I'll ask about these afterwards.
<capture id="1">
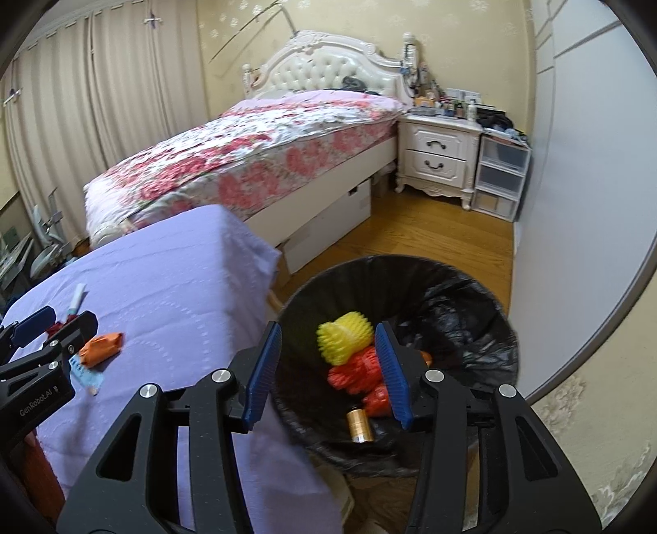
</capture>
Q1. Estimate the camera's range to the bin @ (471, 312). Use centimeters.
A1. 28.2 cm

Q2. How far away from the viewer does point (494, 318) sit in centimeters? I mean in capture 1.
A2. 24.8 cm

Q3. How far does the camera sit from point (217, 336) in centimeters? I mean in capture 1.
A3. 17.5 cm

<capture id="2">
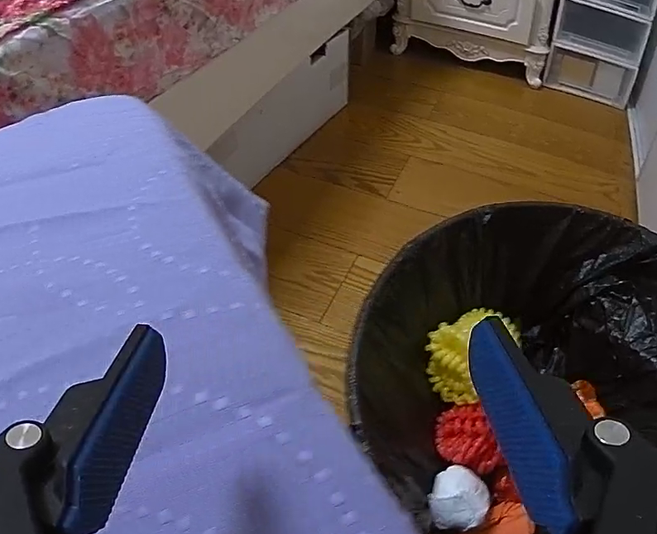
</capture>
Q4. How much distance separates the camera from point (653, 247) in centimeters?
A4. 31.1 cm

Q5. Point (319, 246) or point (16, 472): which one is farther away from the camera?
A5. Point (319, 246)

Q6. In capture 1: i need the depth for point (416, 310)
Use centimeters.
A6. 34.9 cm

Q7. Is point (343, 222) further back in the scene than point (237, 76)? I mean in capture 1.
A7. No

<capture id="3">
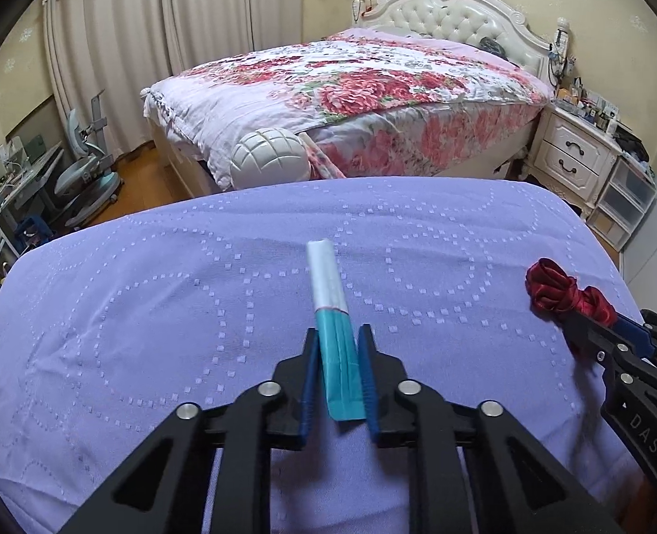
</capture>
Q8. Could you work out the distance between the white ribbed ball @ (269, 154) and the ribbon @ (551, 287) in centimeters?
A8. 25.9 cm

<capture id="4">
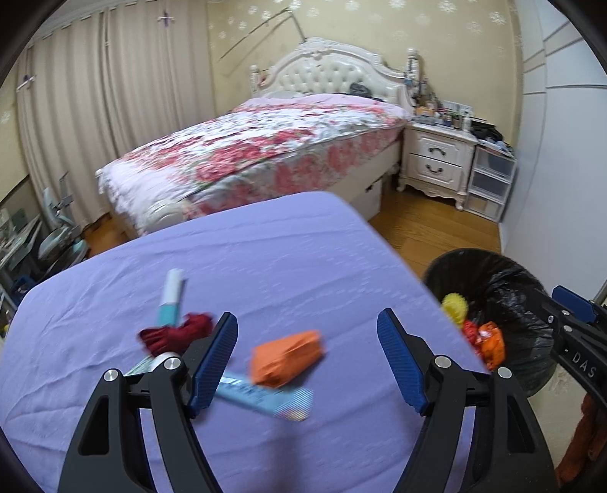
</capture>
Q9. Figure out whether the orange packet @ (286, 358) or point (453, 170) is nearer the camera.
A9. The orange packet @ (286, 358)

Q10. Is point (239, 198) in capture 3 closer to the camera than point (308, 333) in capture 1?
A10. Yes

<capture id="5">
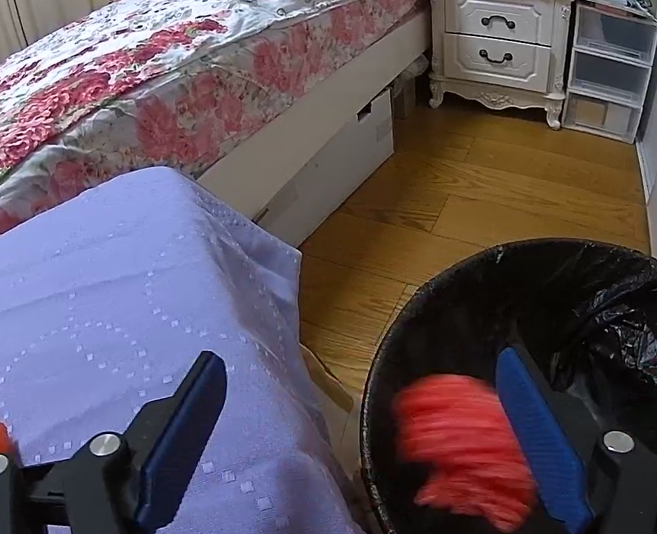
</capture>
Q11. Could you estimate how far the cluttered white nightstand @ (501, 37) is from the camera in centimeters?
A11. 126.8 cm

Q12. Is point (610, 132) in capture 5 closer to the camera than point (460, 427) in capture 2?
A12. No

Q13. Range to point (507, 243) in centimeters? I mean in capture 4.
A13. 100.0 cm

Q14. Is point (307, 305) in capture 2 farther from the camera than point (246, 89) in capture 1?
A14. No

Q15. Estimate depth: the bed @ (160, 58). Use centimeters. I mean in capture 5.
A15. 57.6 cm

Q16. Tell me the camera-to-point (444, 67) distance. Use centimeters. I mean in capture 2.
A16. 159.3 cm

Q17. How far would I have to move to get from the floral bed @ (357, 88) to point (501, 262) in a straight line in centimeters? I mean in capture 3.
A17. 39.6 cm

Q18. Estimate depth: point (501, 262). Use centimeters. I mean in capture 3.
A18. 14.7 cm

